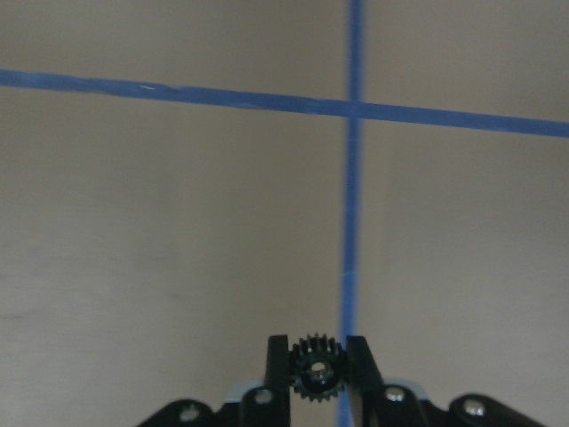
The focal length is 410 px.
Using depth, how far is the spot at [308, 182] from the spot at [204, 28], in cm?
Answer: ~11.3 centimetres
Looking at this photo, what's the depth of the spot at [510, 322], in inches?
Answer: ~10.8 inches
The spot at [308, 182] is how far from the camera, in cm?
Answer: ~26.0 centimetres
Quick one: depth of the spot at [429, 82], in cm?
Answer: ~26.4 centimetres
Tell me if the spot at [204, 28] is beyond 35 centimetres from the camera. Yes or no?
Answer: No
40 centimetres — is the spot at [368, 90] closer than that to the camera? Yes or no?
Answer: Yes
